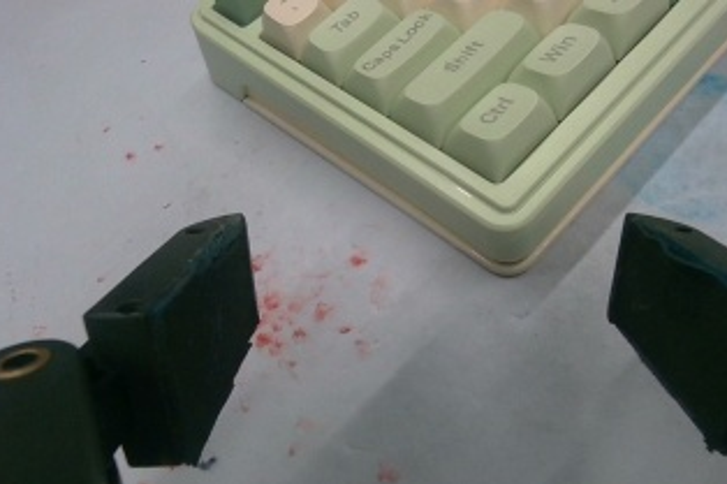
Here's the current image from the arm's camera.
Is the Ctrl key at 498,133 more than 3.8 centimetres in width? Answer: no
For this image, determine the depth of the Ctrl key at 498,133. Answer in a sentence. Answer: The depth of the Ctrl key at 498,133 is 11.3 centimetres.
